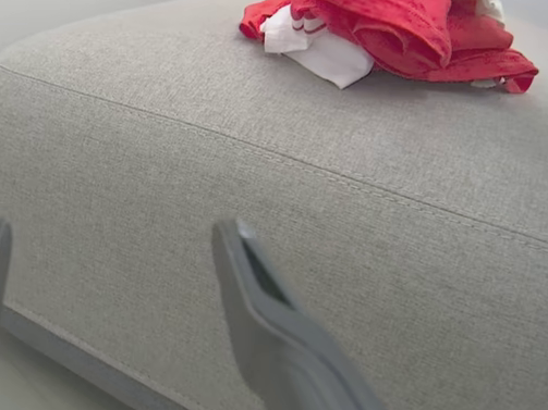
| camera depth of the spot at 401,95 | 16.3 inches. |
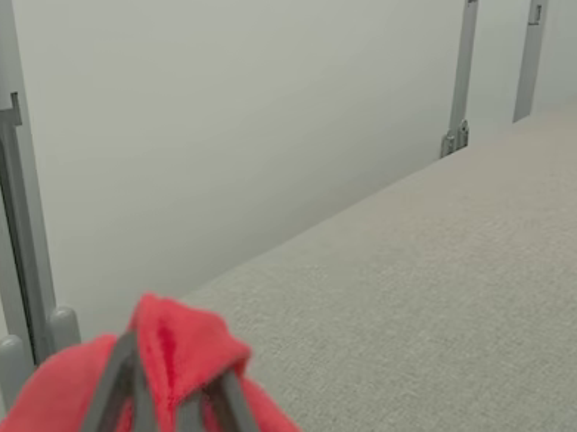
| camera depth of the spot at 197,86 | 37.5 inches. |
